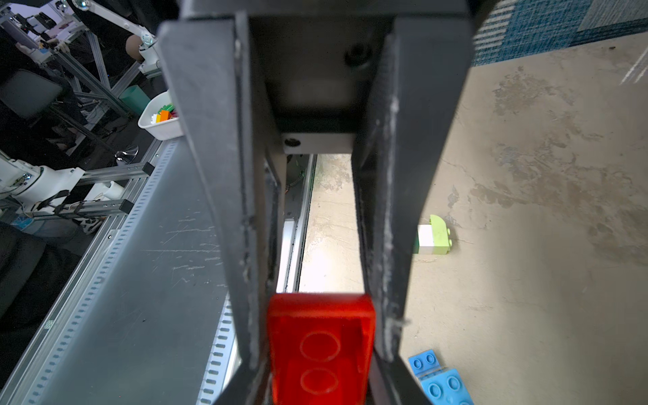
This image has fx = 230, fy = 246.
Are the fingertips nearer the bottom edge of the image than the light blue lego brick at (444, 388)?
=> Nope.
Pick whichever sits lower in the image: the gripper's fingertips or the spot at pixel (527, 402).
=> The spot at pixel (527, 402).
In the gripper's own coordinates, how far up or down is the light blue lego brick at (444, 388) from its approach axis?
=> 178 mm down.
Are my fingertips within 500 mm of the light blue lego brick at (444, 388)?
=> Yep.
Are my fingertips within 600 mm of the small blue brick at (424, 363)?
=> Yep.
